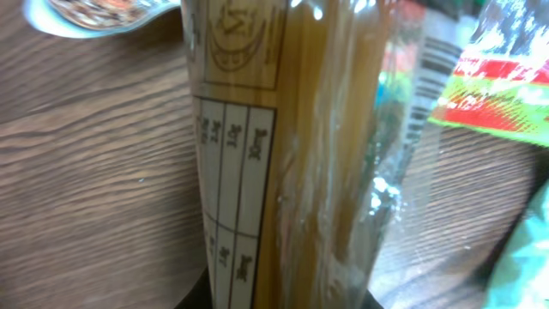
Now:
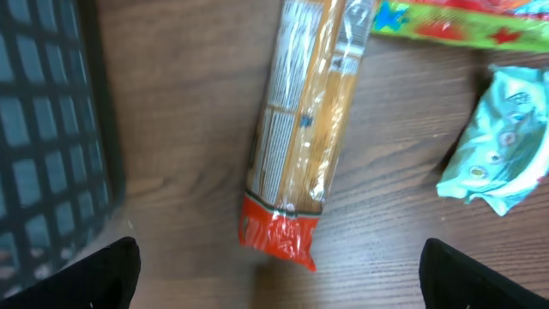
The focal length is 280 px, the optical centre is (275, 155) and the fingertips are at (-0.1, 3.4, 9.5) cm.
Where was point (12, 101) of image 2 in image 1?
out of view
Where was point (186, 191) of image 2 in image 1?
out of view
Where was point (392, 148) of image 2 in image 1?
[408, 273]
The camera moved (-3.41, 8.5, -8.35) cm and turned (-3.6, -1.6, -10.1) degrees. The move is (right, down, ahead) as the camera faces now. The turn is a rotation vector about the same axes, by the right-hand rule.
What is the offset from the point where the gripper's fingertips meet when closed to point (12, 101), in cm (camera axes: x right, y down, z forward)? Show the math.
In image 1: out of view, so can't triangulate
Depth ≈ 15.9 cm
Right of the camera ≈ -15.1 cm
Down from the camera ≈ -3.1 cm
Offset = (right, down, depth) - fingertips = (-15.1, -3.1, 15.9) - (-0.1, 3.4, 9.5) = (-15.0, -6.5, 6.4) cm
Would the fingertips close on that exact spot? no
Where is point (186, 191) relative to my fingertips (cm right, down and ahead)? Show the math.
In image 1: out of view, so can't triangulate
Depth ≈ 28.9 cm
Right of the camera = (x - centre x) × depth / focal length = (186 - 275) × 28.9 / 280 = -9.2 cm
Down from the camera = (y - centre y) × depth / focal length = (191 - 155) × 28.9 / 280 = 3.7 cm
Offset = (right, down, depth) - fingertips = (-9.2, 3.7, 28.9) - (-0.1, 3.4, 9.5) = (-9.1, 0.3, 19.4) cm
Would the fingertips close on that exact spot? no
